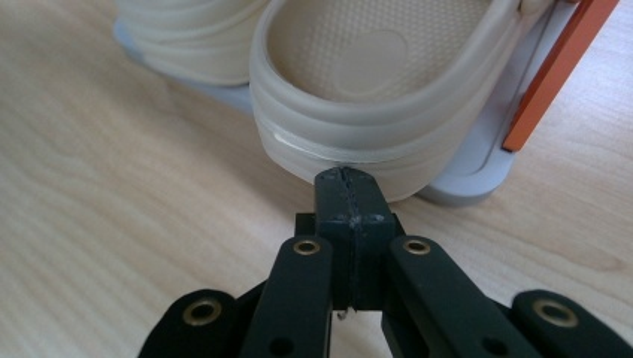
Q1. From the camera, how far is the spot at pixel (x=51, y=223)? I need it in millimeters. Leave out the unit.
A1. 158

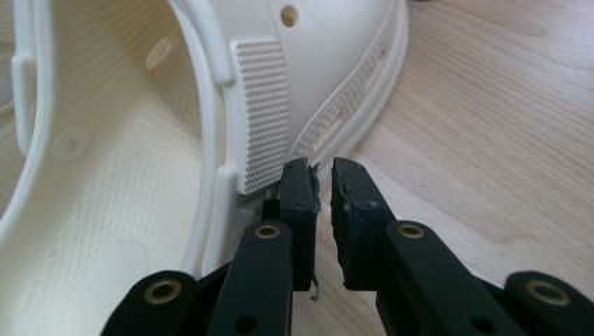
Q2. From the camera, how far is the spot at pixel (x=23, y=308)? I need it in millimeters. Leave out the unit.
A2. 138

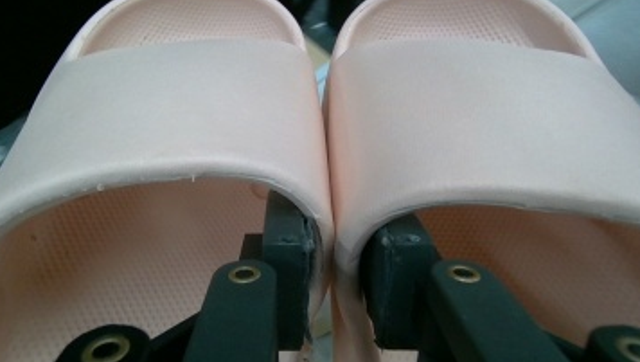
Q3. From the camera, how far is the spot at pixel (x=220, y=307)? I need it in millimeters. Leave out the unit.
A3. 59

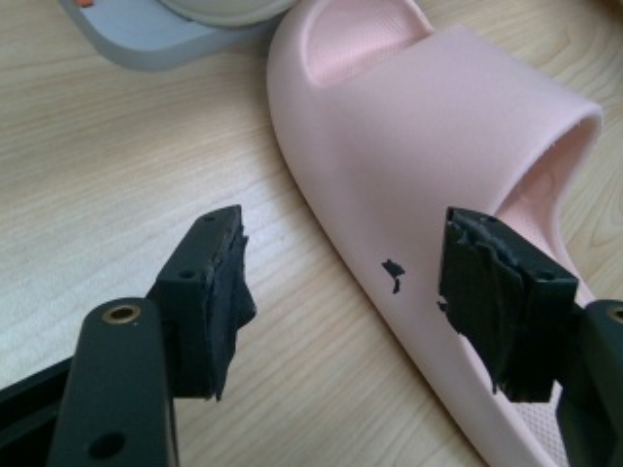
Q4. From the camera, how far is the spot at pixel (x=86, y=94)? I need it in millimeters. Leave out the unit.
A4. 172

